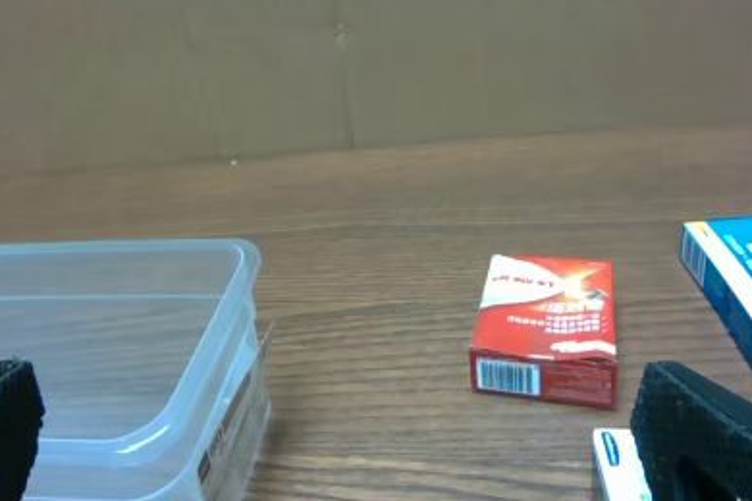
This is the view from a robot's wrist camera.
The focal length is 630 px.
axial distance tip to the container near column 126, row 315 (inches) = 8.5
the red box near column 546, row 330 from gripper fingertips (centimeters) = 26.0
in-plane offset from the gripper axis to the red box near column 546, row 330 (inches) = right 4.4, down 5.5
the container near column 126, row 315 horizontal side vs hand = left
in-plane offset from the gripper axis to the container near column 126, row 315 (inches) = left 4.6, down 6.1
